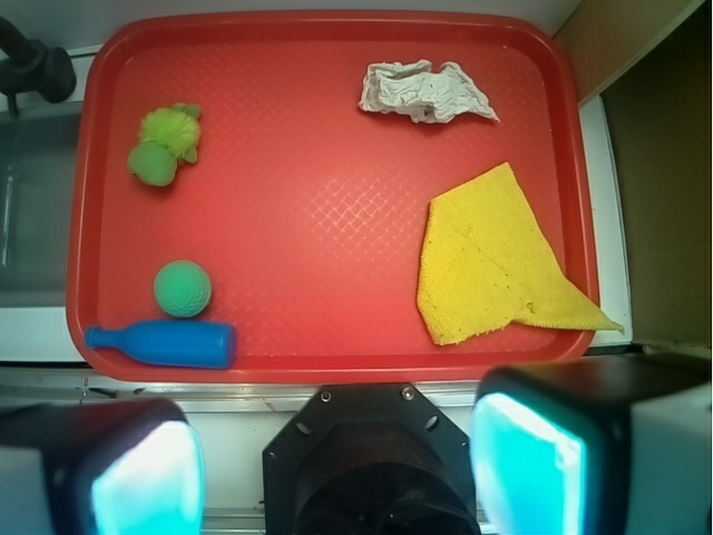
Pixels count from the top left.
depth reading for the green ball located at 181,289:
25 centimeters.
distance between the crumpled paper located at 423,90 and the green ball located at 181,289:
23 centimeters.
measured distance the red tray located at 335,222 to point 411,370:
13 centimeters.
the yellow cloth located at 490,269 to point 223,226 straight line:
21 centimeters.
distance from the plush turtle located at 163,146 to point 484,87:
27 centimeters.
the blue bottle located at 167,344 z distance from camera:
25 centimeters.
